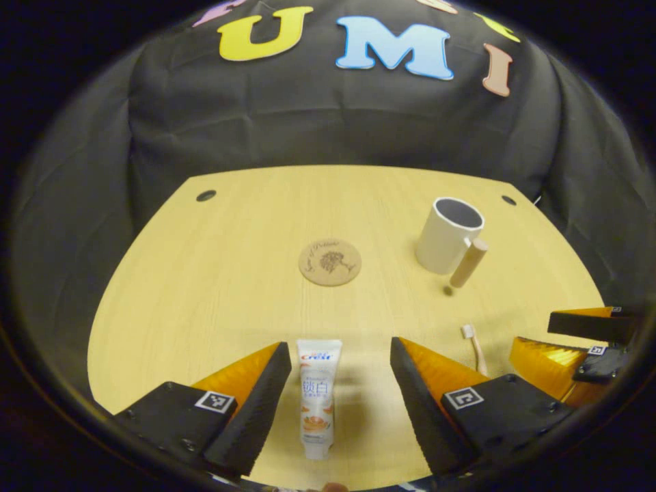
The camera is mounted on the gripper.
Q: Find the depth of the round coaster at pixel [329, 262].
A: About 331 mm
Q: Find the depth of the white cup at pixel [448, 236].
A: About 257 mm
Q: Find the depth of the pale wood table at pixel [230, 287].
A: About 293 mm
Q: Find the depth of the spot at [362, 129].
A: About 655 mm
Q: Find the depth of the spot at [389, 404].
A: About 168 mm
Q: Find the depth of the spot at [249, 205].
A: About 466 mm
